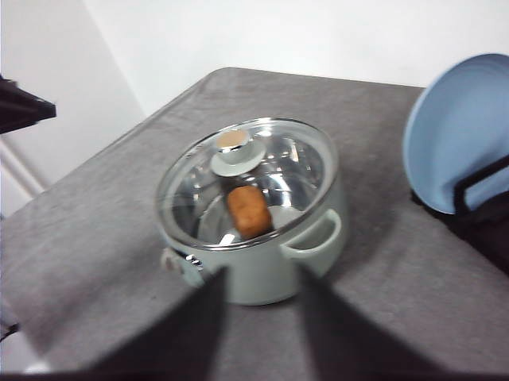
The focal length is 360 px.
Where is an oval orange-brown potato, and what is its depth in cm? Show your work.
Pixel: (248, 209)
Edges: (232, 217), (267, 205)
Size in the image = sqrt((267 - 232)^2 + (217 - 205)^2) = 37 px
Physical size ≈ 4.8 cm
Distance from the camera = focal length * physical size / size in the image = 360 * 4.8 / 37 = 46.7 cm
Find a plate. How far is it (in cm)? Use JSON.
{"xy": [456, 132], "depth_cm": 46.3}
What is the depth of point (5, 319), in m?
0.566
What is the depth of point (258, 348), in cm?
42.9
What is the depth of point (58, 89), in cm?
137.6
